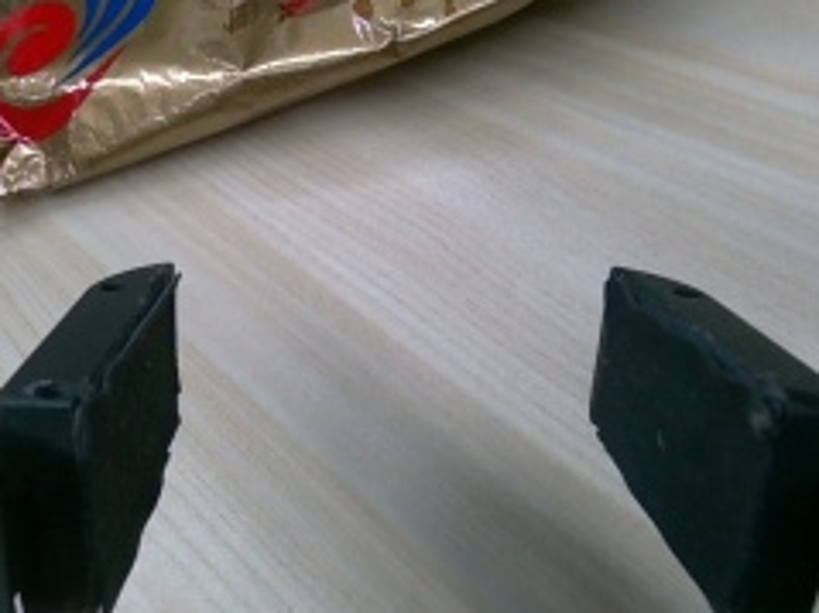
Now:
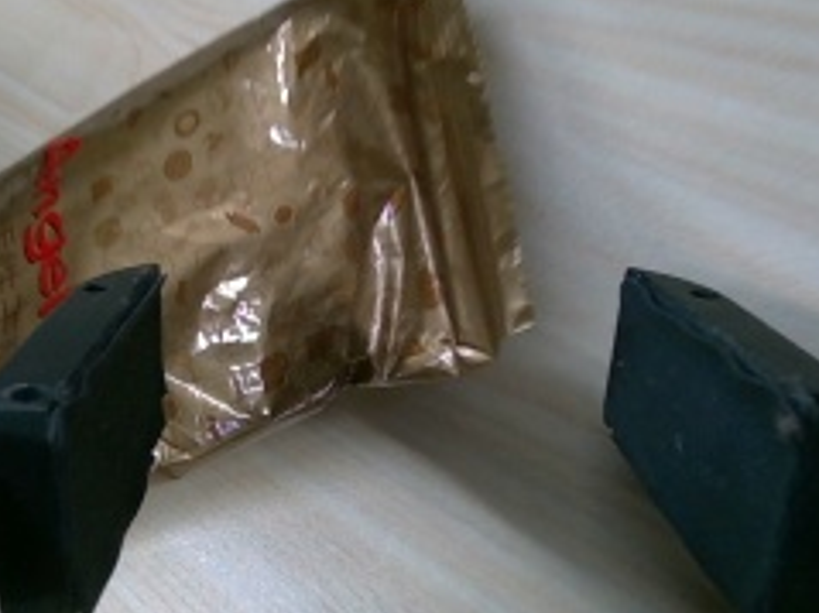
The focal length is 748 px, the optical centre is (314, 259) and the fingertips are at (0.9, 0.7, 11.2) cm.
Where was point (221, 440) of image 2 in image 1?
[461, 14]
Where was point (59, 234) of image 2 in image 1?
out of view
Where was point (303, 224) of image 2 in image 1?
out of view
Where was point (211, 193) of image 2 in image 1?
out of view
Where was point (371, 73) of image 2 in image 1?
out of view
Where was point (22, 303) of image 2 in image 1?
out of view
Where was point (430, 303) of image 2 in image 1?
out of view
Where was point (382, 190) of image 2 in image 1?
out of view
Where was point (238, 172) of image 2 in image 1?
out of view
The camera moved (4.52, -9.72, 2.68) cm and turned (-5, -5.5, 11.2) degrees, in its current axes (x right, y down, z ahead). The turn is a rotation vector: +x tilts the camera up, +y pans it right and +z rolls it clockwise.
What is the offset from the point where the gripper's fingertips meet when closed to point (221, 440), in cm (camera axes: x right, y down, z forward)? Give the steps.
Same point in image 1: (461, 14)
Lens distortion: small
Without the rotation = (461, 14) rotated by (5, 5.5, -11.2) degrees = (483, -99)
Parallax in y = -99 - 440 = -539 px
Pixels from centre = -99 - 259 = -358 px
Depth = (focal length * move down - pixels from centre * move ahead) / parallax = (748 * (-9.72) - (-358) * 2.68) / (-539) = (-7270.56 - (-959.44)) / (-539) = -6311.12 / (-539) = 11.7 cm
Right of the camera = (x - centre x) * depth / focal length = (221 - 314) * 11.7 / 748 = -1.5 cm
Down from the camera = (y - centre y) * depth / focal length = (440 - 259) * 11.7 / 748 = 2.8 cm
Offset = (right, down, depth) - fingertips = (-1.5, 2.8, 11.7) - (0.9, 0.7, 11.2) = (-2.4, 2.1, 0.5) cm
Between the fingers? no
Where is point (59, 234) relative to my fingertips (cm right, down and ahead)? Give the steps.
Same point in image 1: out of view, so can't triangulate
Depth by eye ≈ 14.8 cm
Right of the camera = (x - centre x) * depth / focal length = (59 - 314) * 14.8 / 748 = -5.0 cm
Down from the camera = (y - centre y) * depth / focal length = (234 - 259) * 14.8 / 748 = -0.5 cm
Offset = (right, down, depth) - fingertips = (-5.0, -0.5, 14.8) - (0.9, 0.7, 11.2) = (-5.9, -1.2, 3.6) cm
Between the fingers? no
